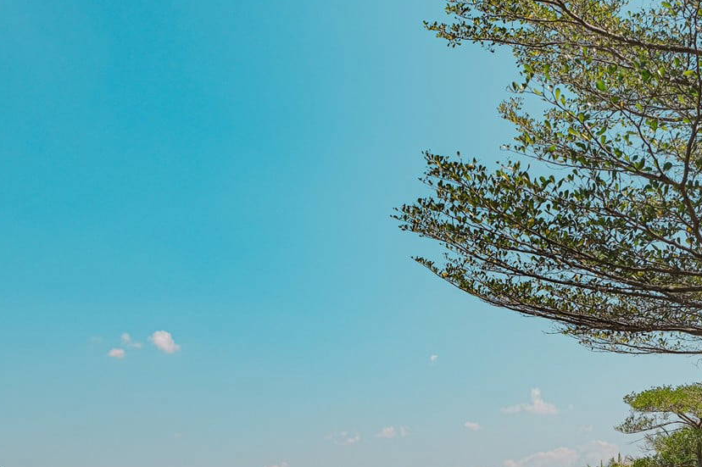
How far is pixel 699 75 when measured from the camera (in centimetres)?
613

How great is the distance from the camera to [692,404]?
18.8 metres

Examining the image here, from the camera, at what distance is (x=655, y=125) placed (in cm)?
659

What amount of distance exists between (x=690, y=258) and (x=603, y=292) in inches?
44.0

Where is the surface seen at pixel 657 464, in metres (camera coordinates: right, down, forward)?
(12.82, 9.67, 26.60)

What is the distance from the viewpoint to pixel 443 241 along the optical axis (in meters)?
8.11

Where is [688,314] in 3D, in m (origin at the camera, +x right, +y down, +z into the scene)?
(4.25, 1.03, 8.15)

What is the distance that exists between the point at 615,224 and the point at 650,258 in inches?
22.6

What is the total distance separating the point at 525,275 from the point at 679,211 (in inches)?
75.4

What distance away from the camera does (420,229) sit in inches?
323

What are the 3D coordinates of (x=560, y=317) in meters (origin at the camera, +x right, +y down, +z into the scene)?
(2.70, 1.10, 8.37)

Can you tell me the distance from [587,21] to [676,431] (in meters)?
17.8

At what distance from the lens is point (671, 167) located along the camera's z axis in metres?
6.90

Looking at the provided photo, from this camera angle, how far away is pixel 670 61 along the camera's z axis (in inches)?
292

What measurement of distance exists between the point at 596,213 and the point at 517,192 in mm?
881

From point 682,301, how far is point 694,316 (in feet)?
2.27

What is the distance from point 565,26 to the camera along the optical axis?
25.8 ft

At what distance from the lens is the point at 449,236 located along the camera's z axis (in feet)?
26.2
